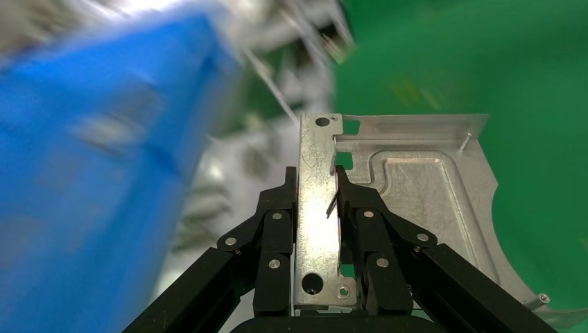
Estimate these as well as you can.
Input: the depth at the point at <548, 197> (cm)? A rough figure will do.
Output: 34 cm or so.
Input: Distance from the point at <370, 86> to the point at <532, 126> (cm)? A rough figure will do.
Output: About 27 cm.
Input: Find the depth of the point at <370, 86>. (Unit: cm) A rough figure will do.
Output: The camera is 58 cm from the point at <370, 86>.
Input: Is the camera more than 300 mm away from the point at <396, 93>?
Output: yes
